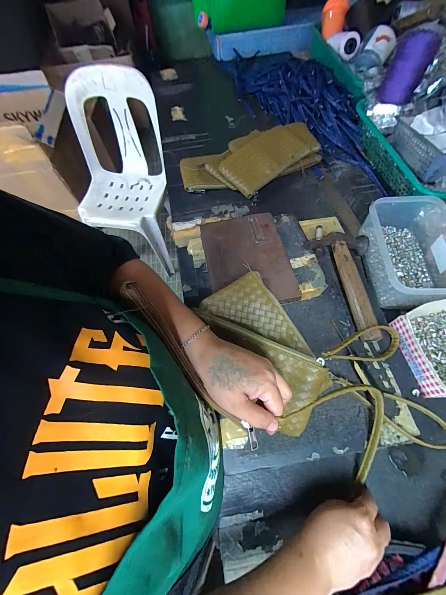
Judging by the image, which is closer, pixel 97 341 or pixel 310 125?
pixel 97 341

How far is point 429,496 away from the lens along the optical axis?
0.336m

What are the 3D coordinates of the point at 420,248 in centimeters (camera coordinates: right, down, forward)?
(38.5, -9.5, 49.0)

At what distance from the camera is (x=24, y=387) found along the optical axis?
149 mm

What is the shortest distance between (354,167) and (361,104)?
6.36 inches

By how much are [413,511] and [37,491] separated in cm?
43.6

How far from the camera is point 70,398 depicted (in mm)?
162

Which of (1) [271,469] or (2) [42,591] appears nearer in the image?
(2) [42,591]

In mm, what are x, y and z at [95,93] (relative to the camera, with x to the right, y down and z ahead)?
(-544, -872, 1074)

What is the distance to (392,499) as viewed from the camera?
1.099 ft

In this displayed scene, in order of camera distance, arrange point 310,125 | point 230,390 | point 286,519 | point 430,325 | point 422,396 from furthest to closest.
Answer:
point 310,125 → point 430,325 → point 422,396 → point 286,519 → point 230,390

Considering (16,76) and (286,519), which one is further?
(16,76)

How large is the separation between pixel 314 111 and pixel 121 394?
2.575 feet

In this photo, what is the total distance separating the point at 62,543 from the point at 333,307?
42.4 cm

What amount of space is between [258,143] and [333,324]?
0.446 meters

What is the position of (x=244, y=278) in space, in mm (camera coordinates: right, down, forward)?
(33, -29, 381)

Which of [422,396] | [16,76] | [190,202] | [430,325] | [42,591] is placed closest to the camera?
[42,591]

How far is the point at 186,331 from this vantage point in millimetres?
273

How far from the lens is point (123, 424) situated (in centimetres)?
17.8

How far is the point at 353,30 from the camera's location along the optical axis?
652 millimetres

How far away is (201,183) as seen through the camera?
60.1 centimetres

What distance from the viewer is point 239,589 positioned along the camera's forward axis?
0.761 ft

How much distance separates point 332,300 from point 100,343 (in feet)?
1.256
